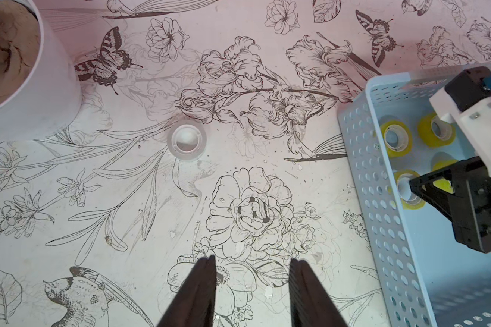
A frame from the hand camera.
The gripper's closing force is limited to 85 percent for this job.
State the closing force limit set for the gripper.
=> The closing force limit is 85 percent.
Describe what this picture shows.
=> A gripper's dark fingers reach over a surface covered in flower and butterfly drawings, with a whitish roll of tape, a pale round container, and a light blue basket holding yellow rolls that another black gripper reaches into.
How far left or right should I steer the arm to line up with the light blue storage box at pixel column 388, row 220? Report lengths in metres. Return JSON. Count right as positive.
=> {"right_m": 0.15}
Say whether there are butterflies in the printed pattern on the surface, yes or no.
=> Yes, butterflies are drawn in the pattern.
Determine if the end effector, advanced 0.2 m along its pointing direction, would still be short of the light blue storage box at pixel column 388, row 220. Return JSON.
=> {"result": false}
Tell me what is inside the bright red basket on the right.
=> The basket is light blue; it holds yellow rolls.
